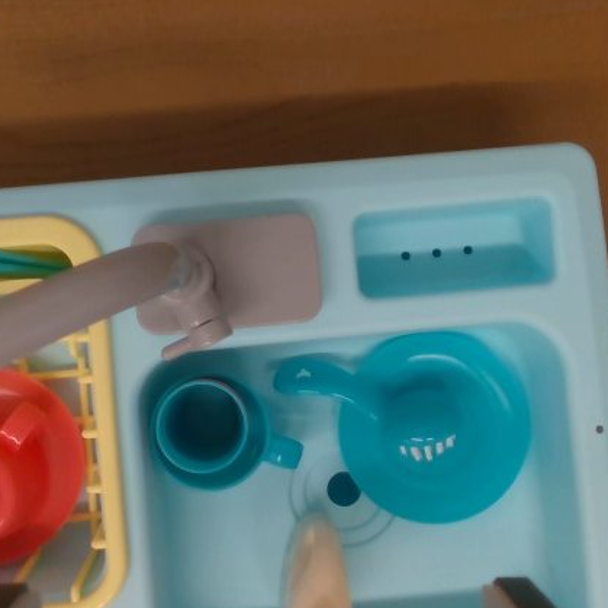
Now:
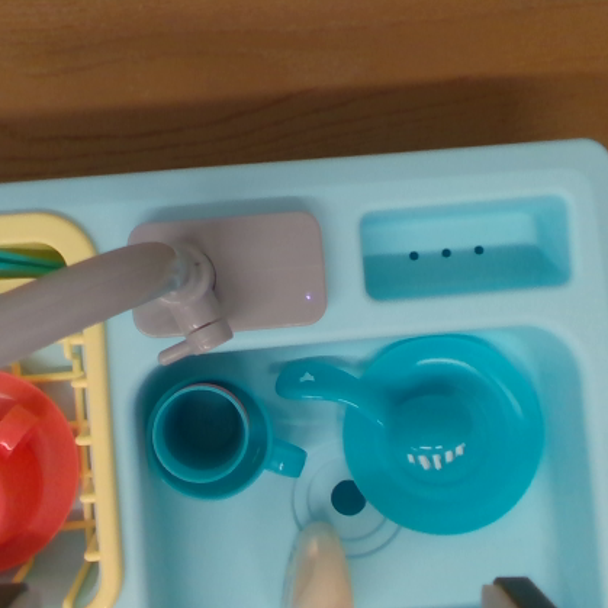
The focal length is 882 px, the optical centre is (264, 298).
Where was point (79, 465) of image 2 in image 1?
[84, 459]
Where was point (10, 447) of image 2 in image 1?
[19, 441]
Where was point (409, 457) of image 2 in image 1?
[402, 449]
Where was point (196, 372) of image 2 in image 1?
[197, 368]
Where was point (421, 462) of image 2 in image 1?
[413, 453]
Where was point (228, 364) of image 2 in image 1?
[228, 361]
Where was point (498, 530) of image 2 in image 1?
[488, 519]
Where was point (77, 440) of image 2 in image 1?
[83, 434]
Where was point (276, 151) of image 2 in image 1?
[272, 156]
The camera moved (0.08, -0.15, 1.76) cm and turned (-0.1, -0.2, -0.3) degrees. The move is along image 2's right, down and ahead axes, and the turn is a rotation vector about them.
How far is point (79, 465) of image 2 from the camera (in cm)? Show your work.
Match in image 1: (84, 459)
Lens distortion: small
With the camera's turn undone = (84, 459) rotated by (0.1, 0.2, 0.3) degrees = (86, 456)
Shift in y = 456 - 465 = -9 px, too small to triangulate
Depth ≈ 43.3 cm
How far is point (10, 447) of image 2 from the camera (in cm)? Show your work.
Match in image 1: (19, 441)
Lens distortion: small
With the camera's turn undone = (19, 441) rotated by (0.1, 0.2, 0.3) degrees = (22, 438)
Shift in x = 22 - 10 = 12 px
Pixels from centre = 22 - 264 = -242 px
Depth = (focal length · move right - pixels from centre · move ahead) / shift = (882 · 0.08 - (-242) · 1.76) / 12 = (70.56 - (-425.92)) / 12 = 496.48 / 12 = 41.4 cm
